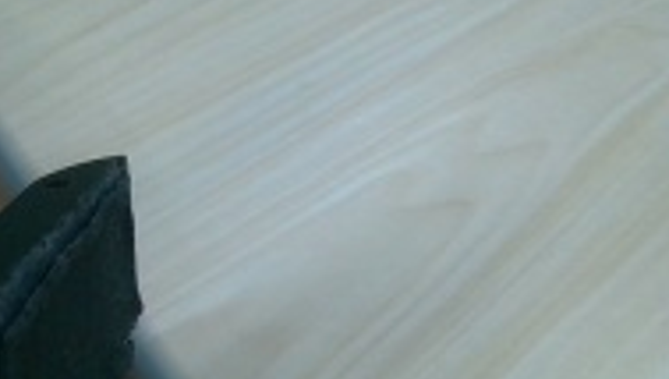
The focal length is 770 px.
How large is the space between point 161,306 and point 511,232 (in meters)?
0.117

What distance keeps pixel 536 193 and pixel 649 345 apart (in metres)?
0.062

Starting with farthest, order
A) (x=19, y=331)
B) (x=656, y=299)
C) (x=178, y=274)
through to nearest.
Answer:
1. (x=656, y=299)
2. (x=178, y=274)
3. (x=19, y=331)

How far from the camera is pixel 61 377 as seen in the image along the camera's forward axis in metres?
0.077

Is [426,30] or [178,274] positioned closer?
[178,274]

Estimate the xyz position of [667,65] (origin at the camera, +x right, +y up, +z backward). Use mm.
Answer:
(137, 51, -310)

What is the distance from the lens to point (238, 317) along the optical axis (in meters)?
0.231

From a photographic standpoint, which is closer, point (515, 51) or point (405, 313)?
point (405, 313)

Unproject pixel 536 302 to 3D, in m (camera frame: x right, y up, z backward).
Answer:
(0.065, -0.036, -0.250)

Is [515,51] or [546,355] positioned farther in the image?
[515,51]

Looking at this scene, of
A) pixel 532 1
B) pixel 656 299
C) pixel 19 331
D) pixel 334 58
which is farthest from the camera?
pixel 532 1

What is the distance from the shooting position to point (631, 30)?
318 millimetres

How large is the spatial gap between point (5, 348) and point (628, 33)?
0.302m

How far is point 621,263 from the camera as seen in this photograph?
0.262 m

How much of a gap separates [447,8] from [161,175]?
134 millimetres

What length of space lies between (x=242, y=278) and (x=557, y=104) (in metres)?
0.139

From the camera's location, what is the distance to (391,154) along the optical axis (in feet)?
0.875

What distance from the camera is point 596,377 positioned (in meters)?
0.241

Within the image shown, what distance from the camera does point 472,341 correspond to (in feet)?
0.786

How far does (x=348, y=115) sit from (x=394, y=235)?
0.048 m

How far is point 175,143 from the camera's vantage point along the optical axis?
10.04 inches

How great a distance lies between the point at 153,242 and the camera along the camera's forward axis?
23.8 cm

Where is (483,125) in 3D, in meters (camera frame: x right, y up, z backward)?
(0.054, 0.023, -0.280)
